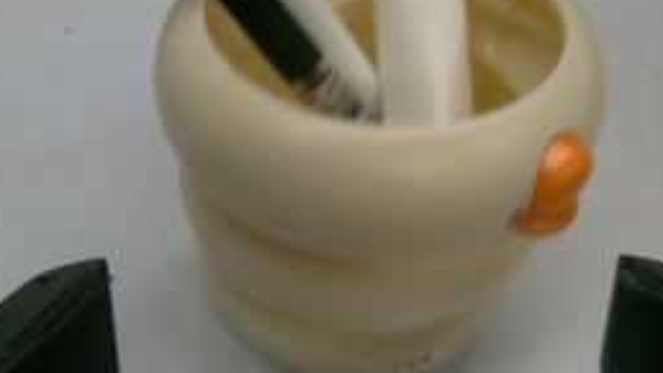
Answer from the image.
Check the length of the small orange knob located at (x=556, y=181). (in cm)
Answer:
The estimated length of the small orange knob located at (x=556, y=181) is 2.0 cm.
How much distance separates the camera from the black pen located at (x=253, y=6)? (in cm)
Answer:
The black pen located at (x=253, y=6) is at a depth of 12.3 cm.
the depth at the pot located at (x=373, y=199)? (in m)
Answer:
From the viewpoint of this photo, the pot located at (x=373, y=199) is 0.103 m away.
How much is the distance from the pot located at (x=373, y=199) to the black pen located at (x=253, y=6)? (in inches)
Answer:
The straight-line distance between the pot located at (x=373, y=199) and the black pen located at (x=253, y=6) is 2.1 in.
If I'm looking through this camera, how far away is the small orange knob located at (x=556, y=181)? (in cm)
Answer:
Looking through the camera, the small orange knob located at (x=556, y=181) is about 10.5 cm away.
